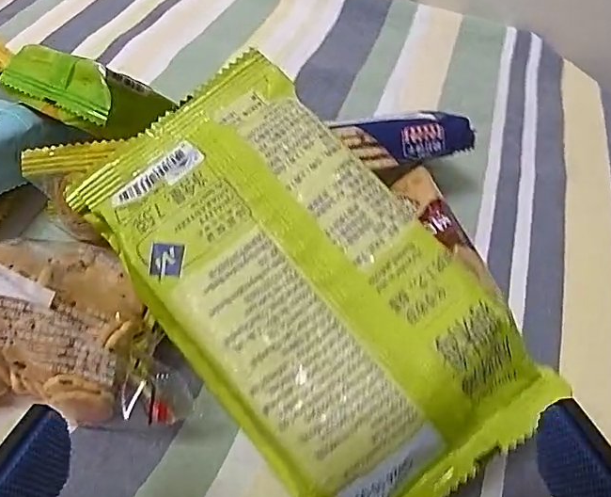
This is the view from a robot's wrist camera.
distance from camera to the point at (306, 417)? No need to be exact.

5 in.

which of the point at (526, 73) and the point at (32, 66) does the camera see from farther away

The point at (526, 73).

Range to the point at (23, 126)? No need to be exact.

8 in.

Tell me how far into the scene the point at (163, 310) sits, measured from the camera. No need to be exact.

6 in.

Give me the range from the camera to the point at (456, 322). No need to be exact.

5 in.

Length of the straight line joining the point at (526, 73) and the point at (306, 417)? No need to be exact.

12 in.

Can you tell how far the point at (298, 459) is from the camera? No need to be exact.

5 in.

